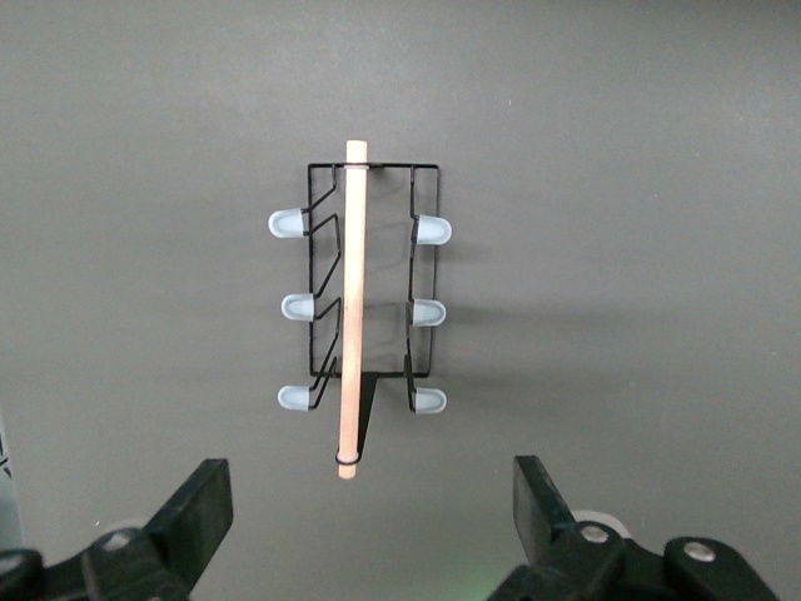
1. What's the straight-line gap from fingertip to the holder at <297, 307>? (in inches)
8.6
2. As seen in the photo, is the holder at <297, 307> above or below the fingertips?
above
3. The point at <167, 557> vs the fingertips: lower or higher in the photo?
lower
